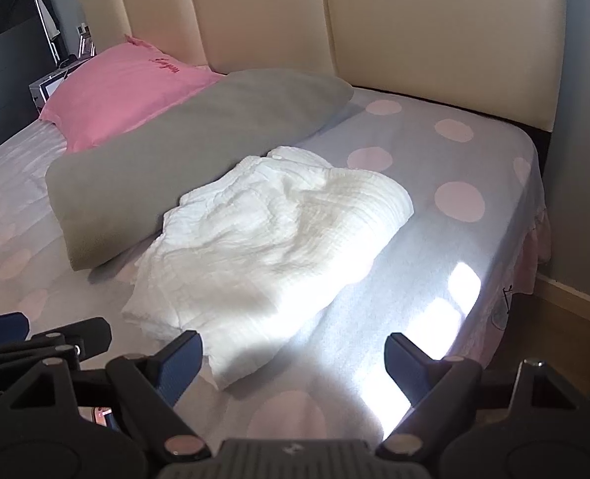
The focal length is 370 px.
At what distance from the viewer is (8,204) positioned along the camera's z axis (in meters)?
0.693

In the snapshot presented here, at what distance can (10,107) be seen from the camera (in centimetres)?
180.9

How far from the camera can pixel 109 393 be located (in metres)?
0.078

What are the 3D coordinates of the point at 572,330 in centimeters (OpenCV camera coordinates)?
(70.8, 22.7, 73.6)

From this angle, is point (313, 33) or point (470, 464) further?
point (313, 33)

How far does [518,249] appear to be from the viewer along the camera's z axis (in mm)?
501

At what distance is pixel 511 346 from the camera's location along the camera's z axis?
760 mm

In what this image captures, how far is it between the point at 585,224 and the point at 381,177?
2.055 ft

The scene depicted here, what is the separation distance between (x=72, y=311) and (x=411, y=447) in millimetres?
445

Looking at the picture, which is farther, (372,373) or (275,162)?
(275,162)

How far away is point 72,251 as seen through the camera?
39.9 centimetres

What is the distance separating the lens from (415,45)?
0.621m

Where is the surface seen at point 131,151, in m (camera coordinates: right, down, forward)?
(-0.243, -0.132, 0.509)

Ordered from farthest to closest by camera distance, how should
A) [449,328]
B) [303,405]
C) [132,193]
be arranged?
[132,193]
[449,328]
[303,405]

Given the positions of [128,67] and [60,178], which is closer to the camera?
[60,178]

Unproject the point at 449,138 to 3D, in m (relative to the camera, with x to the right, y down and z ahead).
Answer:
(0.247, -0.162, 0.545)

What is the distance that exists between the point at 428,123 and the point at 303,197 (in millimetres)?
320

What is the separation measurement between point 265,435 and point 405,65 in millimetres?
684

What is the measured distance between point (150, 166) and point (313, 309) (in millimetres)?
309

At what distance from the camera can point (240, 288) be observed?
320 mm

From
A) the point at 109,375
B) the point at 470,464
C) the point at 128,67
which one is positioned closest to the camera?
the point at 470,464

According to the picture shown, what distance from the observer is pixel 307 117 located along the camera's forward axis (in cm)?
59.0

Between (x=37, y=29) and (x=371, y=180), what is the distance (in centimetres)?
260.6
